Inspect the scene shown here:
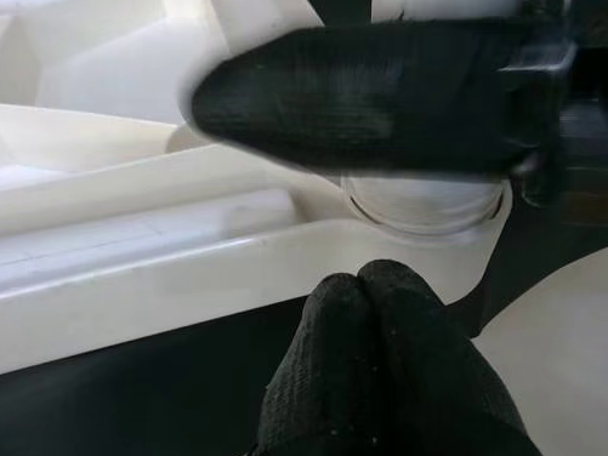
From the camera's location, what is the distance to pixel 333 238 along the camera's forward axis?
146 millimetres

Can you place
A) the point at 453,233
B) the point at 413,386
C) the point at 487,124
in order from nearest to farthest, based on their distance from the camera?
the point at 413,386 → the point at 487,124 → the point at 453,233

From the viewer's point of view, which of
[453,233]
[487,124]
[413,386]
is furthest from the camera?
[453,233]

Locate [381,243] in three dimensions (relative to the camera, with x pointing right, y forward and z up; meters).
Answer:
(0.023, 0.145, -0.004)

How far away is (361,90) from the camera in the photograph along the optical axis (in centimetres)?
8.8

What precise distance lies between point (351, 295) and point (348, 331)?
0.037ft

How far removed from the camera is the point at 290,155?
0.10 metres

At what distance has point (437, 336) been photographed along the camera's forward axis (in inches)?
2.69

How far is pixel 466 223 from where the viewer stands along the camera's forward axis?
14.3 centimetres

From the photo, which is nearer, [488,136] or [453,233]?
[488,136]

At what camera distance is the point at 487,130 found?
0.09 m

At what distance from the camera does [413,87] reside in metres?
0.09

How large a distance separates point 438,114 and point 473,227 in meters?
0.07

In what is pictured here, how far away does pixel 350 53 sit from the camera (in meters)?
0.09

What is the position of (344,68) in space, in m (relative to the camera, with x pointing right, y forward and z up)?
(0.007, 0.087, 0.028)

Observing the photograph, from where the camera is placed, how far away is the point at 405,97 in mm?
87

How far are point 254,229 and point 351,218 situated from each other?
0.094ft

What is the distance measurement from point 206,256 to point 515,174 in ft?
0.28

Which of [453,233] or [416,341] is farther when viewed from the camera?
[453,233]

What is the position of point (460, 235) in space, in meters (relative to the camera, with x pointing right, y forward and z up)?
(0.047, 0.145, -0.002)

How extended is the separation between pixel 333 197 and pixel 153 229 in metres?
0.05
